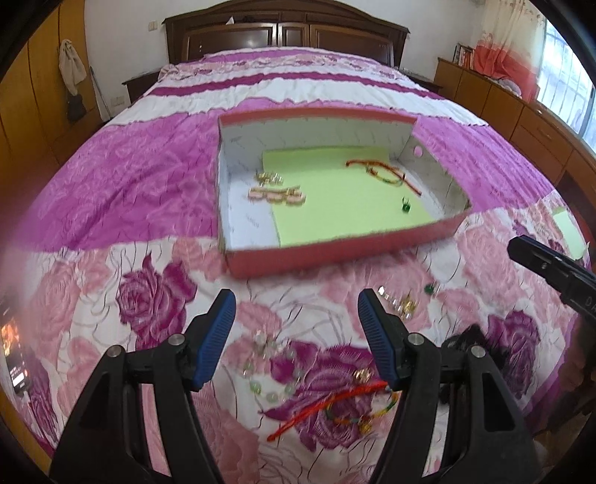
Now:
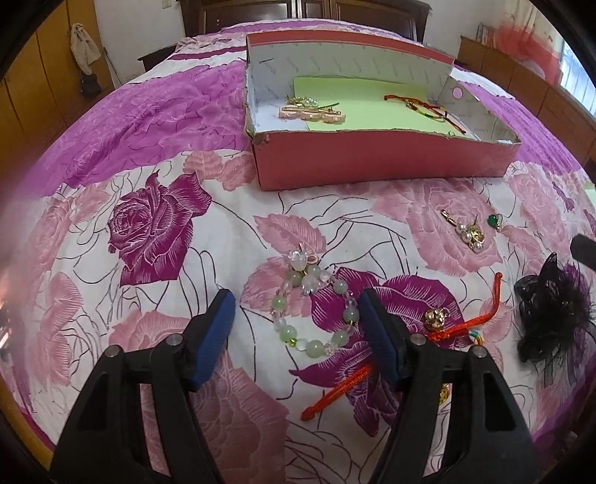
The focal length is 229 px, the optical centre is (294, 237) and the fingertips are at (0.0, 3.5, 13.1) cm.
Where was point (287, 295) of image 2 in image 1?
[253, 360]
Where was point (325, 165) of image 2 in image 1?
[281, 264]
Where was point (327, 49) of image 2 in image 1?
[293, 125]
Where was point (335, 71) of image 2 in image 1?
[300, 143]
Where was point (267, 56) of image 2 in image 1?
[237, 134]
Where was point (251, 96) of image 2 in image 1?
[224, 174]
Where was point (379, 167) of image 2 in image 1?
[328, 257]
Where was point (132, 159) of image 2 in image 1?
[125, 232]
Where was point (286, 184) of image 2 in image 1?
[252, 275]
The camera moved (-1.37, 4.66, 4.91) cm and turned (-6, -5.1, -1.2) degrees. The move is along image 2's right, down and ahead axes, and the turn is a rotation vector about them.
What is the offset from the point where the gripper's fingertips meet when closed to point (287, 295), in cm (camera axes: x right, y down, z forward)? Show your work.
Match in image 1: (253, 360)
Lens distortion: too large to triangulate
Depth ≈ 10.9 cm
Right of the camera = (x - centre x) × depth / focal length = (287 - 294) × 10.9 / 229 = -0.3 cm
Down from the camera = (y - centre y) × depth / focal length = (295 - 237) × 10.9 / 229 = 2.8 cm
Offset = (right, down, depth) - fingertips = (-0.3, 2.8, 10.9) - (0.0, 3.5, 13.1) = (-0.3, -0.7, -2.2) cm
Is that point where the fingertips would close? maybe
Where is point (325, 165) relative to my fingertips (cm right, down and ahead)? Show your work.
Match in image 1: (281, 264)
Lens distortion: small
Without the rotation = (281, 264) rotated by (6, 5.1, 1.2) degrees = (301, 240)
Disparity in y = 240 - 165 = 75 px
Pixels from centre = 240 - 237 = 3 px
Depth = (focal length × move down - pixels from centre × move ahead) / disparity = (229 × 4.66 - 3 × 4.91) / 75 = (1067.14 - 14.73) / 75 = 1052.41 / 75 = 14.0 cm
Right of the camera ≈ 2.0 cm
Down from the camera ≈ -4.6 cm
Offset = (right, down, depth) - fingertips = (2.0, -4.6, 14.0) - (0.0, 3.5, 13.1) = (2.0, -8.1, 0.9) cm
Is that point where the fingertips would close? no
